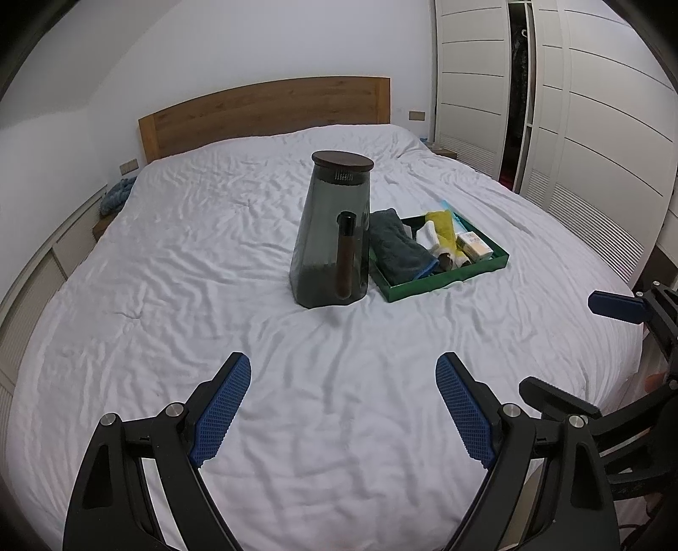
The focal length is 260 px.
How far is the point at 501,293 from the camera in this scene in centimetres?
43.8

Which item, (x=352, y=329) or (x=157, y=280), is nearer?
(x=352, y=329)

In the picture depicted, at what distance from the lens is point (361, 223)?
38.3 cm

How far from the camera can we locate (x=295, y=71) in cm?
134.4

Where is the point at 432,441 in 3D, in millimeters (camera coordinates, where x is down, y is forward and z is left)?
(177, 258, -109)

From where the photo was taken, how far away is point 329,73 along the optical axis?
141.8 cm

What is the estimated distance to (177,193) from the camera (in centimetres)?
94.1

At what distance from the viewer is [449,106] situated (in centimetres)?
168.3

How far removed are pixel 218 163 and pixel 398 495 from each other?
142.3 cm

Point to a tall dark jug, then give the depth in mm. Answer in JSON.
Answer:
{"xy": [333, 237], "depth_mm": 368}

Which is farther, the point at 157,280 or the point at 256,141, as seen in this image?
the point at 256,141

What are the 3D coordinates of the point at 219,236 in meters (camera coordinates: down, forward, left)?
(-0.135, 0.619, 0.304)

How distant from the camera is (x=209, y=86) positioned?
1.210 metres

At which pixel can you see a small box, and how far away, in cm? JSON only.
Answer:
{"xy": [475, 248], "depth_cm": 49.2}

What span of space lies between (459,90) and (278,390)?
2.330 meters

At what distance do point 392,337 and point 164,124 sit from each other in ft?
6.390

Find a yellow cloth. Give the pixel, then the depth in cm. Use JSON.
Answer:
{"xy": [443, 223], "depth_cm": 55.3}

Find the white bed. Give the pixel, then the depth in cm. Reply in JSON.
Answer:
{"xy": [237, 271], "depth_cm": 50.3}

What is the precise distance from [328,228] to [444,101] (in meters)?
2.222

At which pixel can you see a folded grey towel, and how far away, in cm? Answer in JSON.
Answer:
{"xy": [394, 246], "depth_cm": 46.4}

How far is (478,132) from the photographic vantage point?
5.019 ft
